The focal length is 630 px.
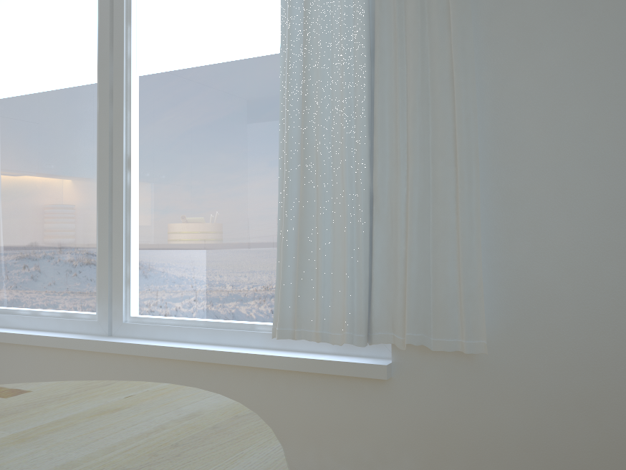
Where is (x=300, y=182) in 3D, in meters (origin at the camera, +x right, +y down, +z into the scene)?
(-0.05, -0.19, 2.31)

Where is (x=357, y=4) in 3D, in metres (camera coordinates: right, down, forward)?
(0.15, -0.80, 2.16)

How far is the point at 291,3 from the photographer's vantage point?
231 centimetres

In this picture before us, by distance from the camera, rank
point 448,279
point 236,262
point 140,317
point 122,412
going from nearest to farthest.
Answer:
1. point 122,412
2. point 448,279
3. point 236,262
4. point 140,317

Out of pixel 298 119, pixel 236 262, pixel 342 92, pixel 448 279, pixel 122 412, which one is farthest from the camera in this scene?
pixel 236 262

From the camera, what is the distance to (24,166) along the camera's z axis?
3.19 meters

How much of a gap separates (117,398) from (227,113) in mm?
1795

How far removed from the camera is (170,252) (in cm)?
277

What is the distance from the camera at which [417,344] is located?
6.67 feet

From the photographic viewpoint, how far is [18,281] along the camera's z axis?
3.21m

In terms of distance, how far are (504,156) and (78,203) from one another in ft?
6.57

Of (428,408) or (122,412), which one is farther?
(428,408)

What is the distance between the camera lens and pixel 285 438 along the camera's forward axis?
7.88 ft

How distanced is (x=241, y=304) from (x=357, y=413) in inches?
26.0

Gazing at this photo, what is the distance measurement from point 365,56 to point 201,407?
1516 millimetres

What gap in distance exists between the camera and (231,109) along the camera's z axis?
8.61 ft

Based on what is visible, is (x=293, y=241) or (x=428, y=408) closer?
(x=428, y=408)

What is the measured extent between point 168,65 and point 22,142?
0.98 meters

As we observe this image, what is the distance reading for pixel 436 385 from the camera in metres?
2.14

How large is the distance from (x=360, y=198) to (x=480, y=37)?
26.0 inches

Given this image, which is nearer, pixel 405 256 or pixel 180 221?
pixel 405 256

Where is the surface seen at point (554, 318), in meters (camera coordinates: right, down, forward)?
(0.74, 0.26, 1.97)

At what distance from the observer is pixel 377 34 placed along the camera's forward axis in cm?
214
